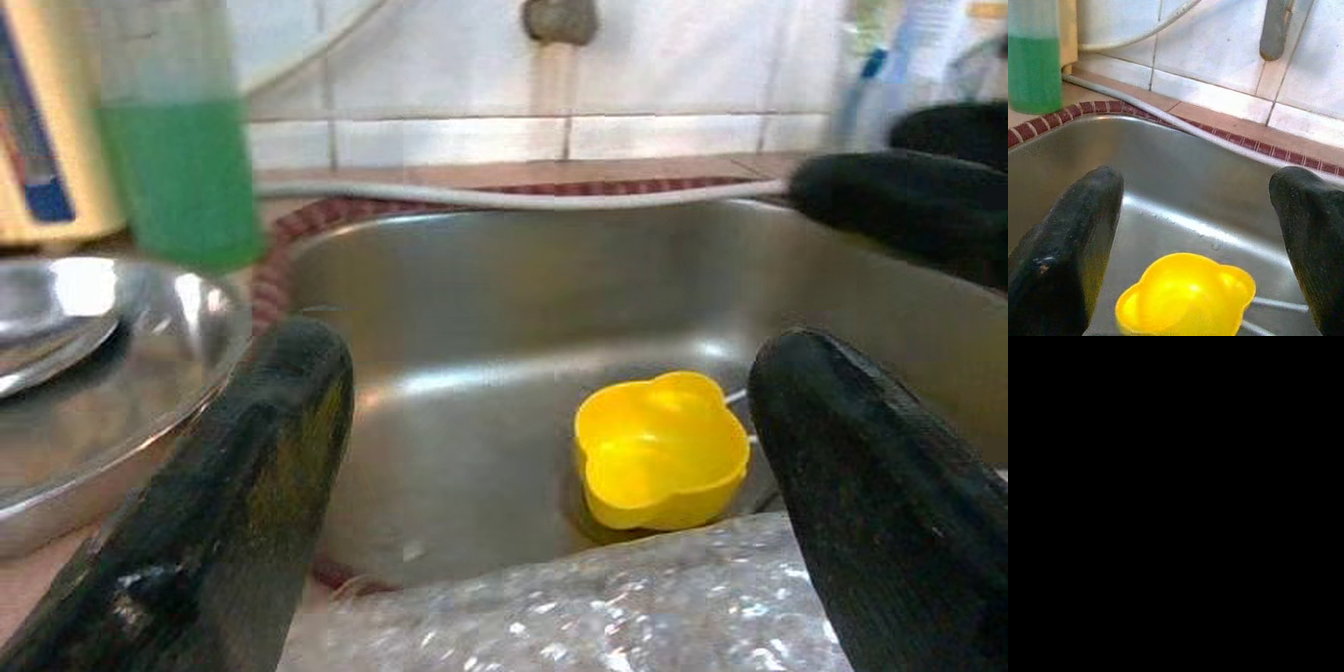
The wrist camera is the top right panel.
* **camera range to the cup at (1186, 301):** 313 millimetres.
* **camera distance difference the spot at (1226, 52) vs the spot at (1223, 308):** 86 millimetres.
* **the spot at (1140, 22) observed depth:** 408 millimetres.
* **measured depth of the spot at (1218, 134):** 364 millimetres.
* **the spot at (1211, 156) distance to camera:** 359 millimetres.
